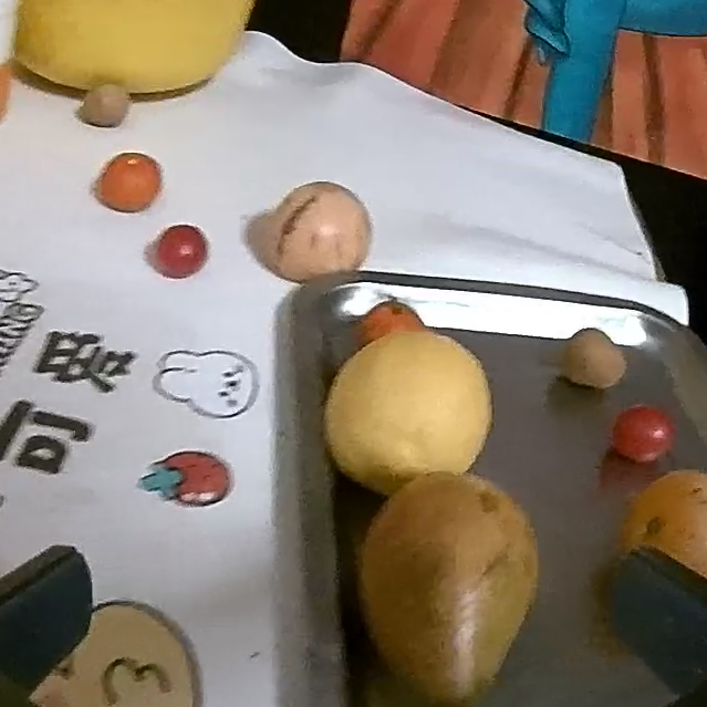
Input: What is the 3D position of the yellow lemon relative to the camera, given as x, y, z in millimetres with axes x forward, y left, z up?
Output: [265, -18, -16]
